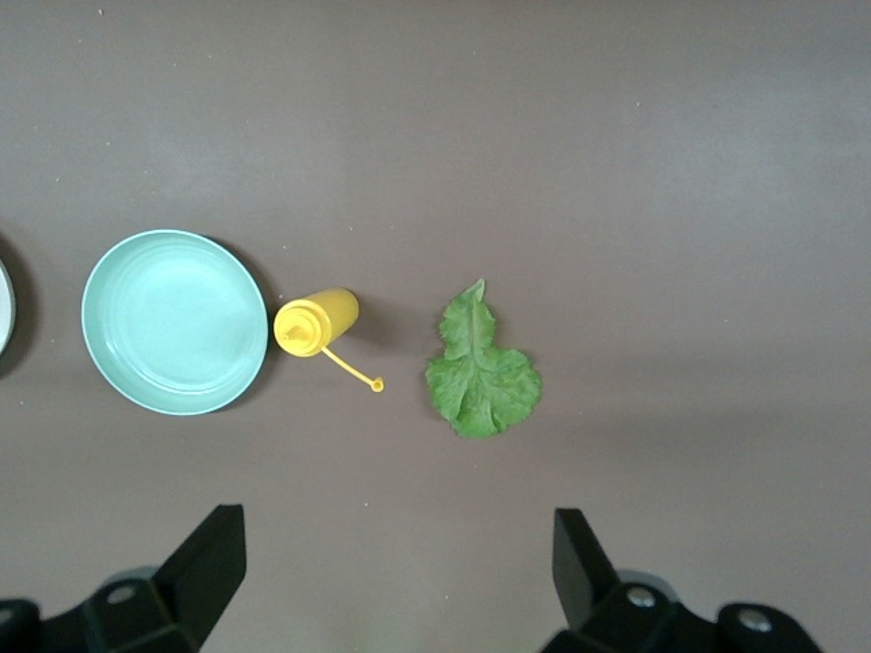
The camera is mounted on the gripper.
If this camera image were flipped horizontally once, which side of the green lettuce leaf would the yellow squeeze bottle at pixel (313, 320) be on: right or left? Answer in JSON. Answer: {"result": "right"}
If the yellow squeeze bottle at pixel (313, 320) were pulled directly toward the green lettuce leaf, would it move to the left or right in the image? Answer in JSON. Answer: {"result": "right"}
